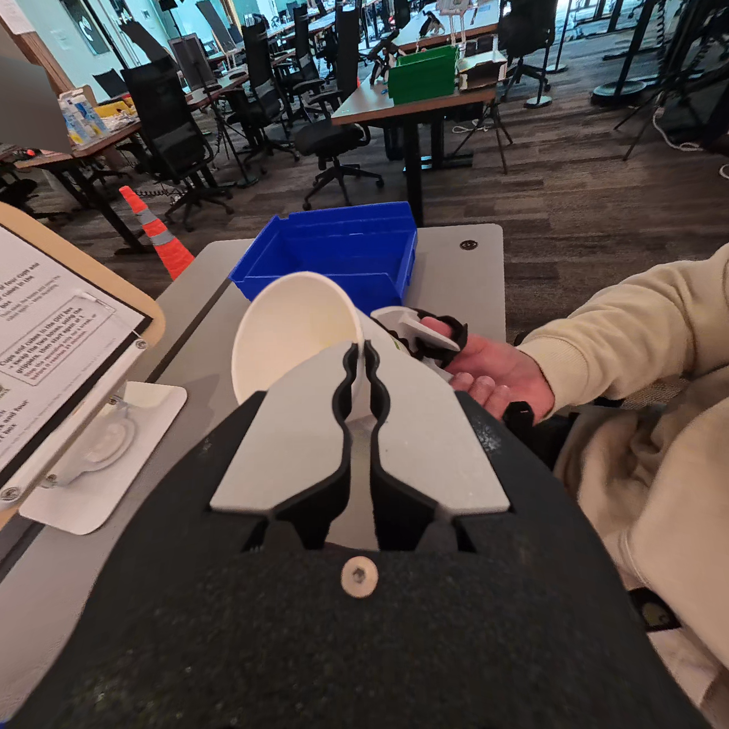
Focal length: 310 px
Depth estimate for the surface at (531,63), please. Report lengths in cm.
Roughly 380.6 centimetres.
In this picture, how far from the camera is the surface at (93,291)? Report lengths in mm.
Approximately 392 millimetres.
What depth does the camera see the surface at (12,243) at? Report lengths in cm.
The camera is 34.7 centimetres from the surface at (12,243).
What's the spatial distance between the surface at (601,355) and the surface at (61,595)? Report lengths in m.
About 0.653 metres, straight-line.
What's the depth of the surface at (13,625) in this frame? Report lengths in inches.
Somewhere near 13.4 inches.
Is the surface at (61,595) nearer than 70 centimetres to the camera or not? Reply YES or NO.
YES.
